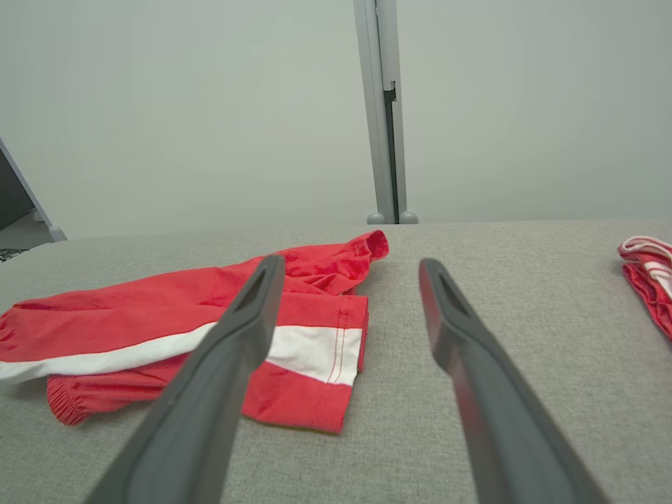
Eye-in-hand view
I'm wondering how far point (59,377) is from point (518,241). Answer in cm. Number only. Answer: 42.1
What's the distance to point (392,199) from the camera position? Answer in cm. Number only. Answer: 72.8
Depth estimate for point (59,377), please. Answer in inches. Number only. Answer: 9.6
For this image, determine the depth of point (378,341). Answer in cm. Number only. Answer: 26.1
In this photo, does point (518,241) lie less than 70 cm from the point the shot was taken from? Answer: Yes.
